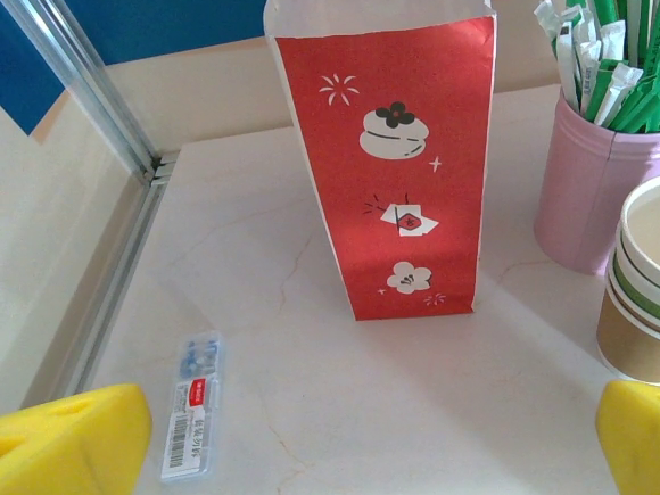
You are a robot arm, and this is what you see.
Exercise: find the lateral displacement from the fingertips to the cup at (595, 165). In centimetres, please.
I'd say 16.4 centimetres to the right.
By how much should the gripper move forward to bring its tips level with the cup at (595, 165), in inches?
Around 9.7 inches forward.
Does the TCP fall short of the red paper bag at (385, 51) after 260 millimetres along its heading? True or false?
False
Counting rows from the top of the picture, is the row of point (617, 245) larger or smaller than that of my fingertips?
The row number is smaller for point (617, 245).
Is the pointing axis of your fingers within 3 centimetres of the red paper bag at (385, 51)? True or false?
False
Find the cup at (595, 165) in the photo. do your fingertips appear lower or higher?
In the photo, the fingertips appear lower than the cup at (595, 165).
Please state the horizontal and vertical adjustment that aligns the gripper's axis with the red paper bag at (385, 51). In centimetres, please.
It's 0.7 centimetres to the right and 6.0 centimetres up in the gripper's frame.
